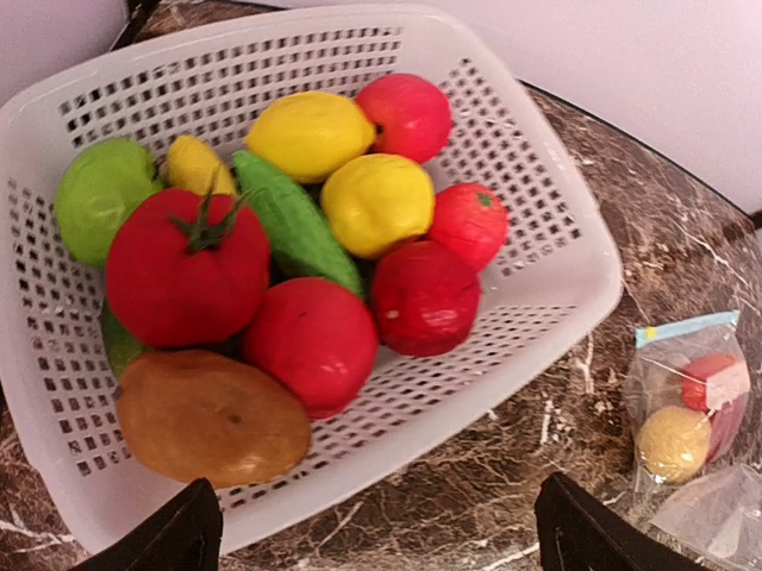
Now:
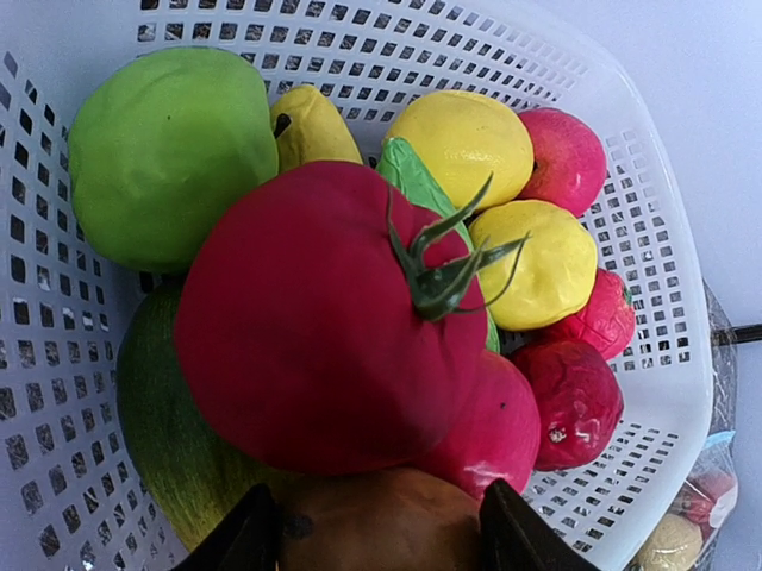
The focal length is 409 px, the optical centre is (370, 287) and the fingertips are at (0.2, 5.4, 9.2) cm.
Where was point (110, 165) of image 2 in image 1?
[70, 218]
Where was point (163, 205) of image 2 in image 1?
[97, 229]
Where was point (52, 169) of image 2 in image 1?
[48, 227]
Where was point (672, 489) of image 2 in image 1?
[552, 349]
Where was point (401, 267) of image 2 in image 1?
[183, 232]
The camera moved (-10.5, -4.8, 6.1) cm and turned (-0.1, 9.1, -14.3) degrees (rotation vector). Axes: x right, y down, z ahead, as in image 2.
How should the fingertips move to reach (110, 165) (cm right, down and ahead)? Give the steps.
Match in image 1: (70, 218)
Lens distortion: too large to triangulate
Depth by eye ≈ 9.2 cm
Right of the camera ≈ -7.1 cm
Down from the camera ≈ -3.3 cm
From the fingertips = (right, down, depth) - fingertips = (-7.1, -3.3, 9.2) - (0.2, 5.4, 9.2) = (-7.3, -8.7, 0.0) cm
If I closed now, would that point be between the fingertips? no
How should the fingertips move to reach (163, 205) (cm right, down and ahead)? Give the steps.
Match in image 1: (97, 229)
Lens distortion: too large to triangulate
Depth by eye ≈ 9.9 cm
Right of the camera ≈ -5.6 cm
Down from the camera ≈ -2.2 cm
From the fingertips = (right, down, depth) - fingertips = (-5.6, -2.2, 9.9) - (0.2, 5.4, 9.2) = (-5.8, -7.6, 0.7) cm
If I closed now, would that point be between the fingertips? no
